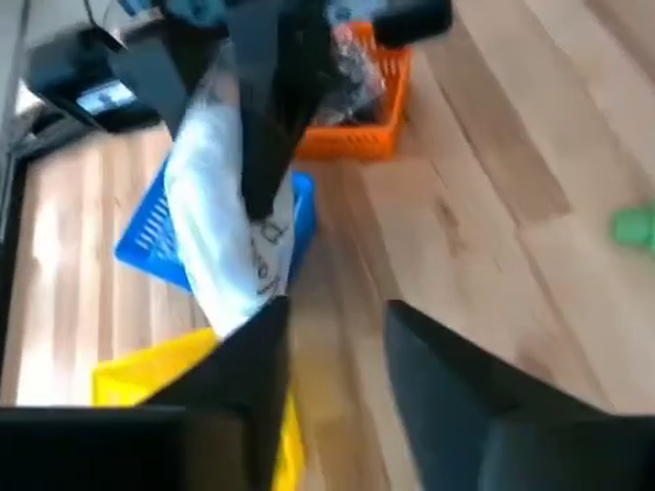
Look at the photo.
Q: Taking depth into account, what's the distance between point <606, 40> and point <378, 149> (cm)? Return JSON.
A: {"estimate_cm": 20.1}
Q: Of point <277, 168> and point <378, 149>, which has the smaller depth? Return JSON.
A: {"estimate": "point <277, 168>"}
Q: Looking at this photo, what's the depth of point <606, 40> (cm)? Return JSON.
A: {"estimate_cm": 36.7}
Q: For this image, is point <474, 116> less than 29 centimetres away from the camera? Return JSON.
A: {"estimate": false}
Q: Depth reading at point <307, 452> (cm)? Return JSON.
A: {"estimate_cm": 30.7}
